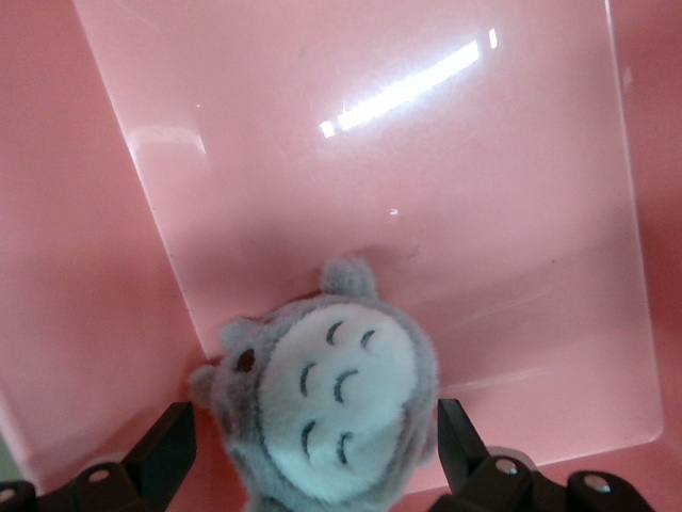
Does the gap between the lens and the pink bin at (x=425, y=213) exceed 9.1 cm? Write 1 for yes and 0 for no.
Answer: 1
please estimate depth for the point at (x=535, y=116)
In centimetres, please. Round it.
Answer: Approximately 18 cm.
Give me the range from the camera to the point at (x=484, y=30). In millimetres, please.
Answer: Approximately 175 mm.
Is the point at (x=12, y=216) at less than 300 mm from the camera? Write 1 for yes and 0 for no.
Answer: 1
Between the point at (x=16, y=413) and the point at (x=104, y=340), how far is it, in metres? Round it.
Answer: Roughly 0.04 m.
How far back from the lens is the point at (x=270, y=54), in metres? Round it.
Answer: Close to 0.18 m.
